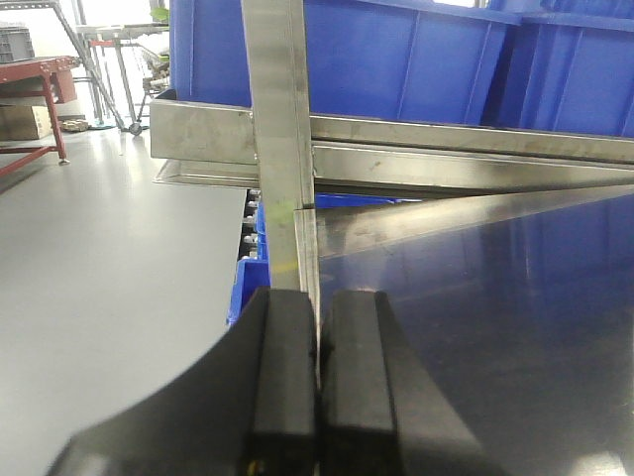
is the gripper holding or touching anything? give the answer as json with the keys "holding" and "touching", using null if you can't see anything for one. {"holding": null, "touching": null}
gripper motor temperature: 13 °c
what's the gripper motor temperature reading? 13 °c
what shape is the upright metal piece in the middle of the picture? it's a long, straight, narrow bar with flat sides.
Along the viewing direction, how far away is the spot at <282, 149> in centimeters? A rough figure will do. Looks like 56cm.
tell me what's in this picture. a dark gripper points toward an upright metal bar beside a shiny metal surface, with big blue containers on a metal ledge behind and a red table-like frame off to the left.
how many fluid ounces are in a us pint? 16 fluid ounces
